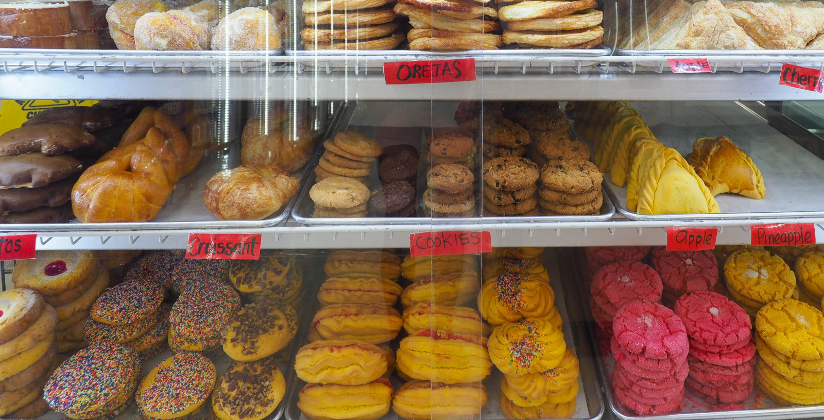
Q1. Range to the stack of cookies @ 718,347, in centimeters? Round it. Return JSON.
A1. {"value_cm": 55}

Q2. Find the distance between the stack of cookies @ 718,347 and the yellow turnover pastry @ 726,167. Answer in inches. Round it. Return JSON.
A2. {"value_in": 7}

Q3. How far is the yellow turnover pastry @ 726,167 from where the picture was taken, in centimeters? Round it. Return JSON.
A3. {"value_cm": 57}

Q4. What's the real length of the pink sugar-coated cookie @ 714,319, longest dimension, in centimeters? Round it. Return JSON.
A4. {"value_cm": 8}

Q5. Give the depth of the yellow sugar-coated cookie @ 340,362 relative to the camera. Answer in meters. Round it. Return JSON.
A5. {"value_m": 0.55}

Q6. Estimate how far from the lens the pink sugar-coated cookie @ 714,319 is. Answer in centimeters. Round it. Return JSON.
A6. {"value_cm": 56}

